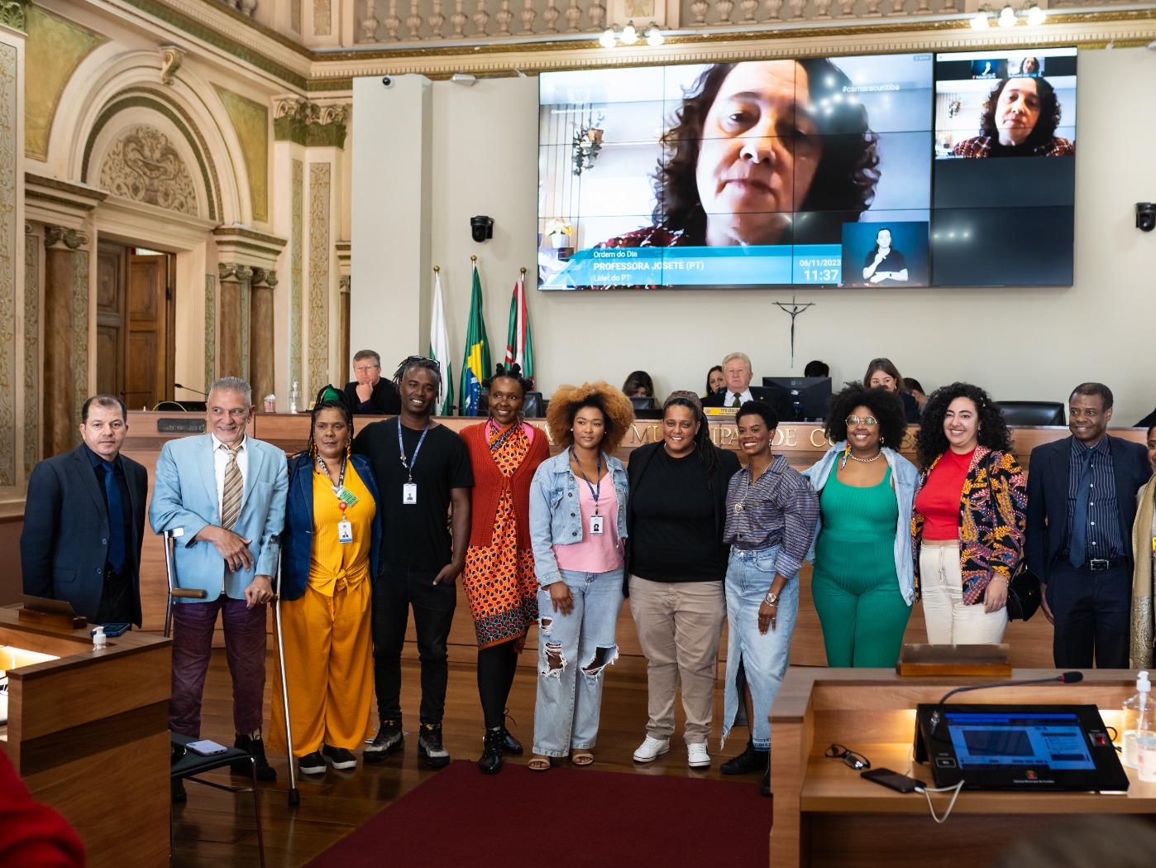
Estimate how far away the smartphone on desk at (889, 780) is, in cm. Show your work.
Edge pixels: (860, 773), (925, 787)
True span across the view ≈ 15.1 cm
Span in pixels = √((925 - 860)² + (787 - 773)²) = 66 px
Focal length ≈ 1040 px
Depth = focal length · true span / span in pixels = 1040 · 15.1 / 66 = 237.9 cm
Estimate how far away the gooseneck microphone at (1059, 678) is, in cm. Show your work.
Edge pixels: (940, 699), (1083, 675)
True span across the view ≈ 36.3 cm
Span in pixels = √((1083 - 940)² + (699 - 675)²) = 145 px
Depth = focal length · true span / span in pixels = 1040 · 36.3 / 145 = 260.4 cm
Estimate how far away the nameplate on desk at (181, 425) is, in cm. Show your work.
Edge pixels: (157, 425), (205, 426)
True span across the view ≈ 29.1 cm
Span in pixels = √((205 - 157)² + (426 - 425)²) = 48 px
Depth = focal length · true span / span in pixels = 1040 · 29.1 / 48 = 630.5 cm
